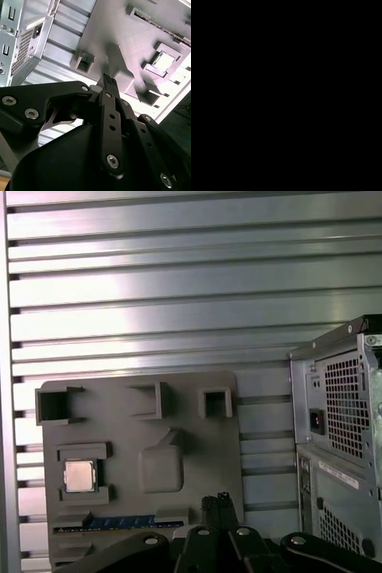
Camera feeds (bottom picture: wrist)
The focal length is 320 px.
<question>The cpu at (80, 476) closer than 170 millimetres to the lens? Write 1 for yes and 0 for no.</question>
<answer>0</answer>
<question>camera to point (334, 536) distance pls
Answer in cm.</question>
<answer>24.7 centimetres.</answer>
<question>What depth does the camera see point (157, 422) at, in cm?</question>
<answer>35.1 centimetres.</answer>
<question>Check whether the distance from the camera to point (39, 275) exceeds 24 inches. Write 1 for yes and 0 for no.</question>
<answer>0</answer>
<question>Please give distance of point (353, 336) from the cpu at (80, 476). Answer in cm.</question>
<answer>29.4 centimetres.</answer>
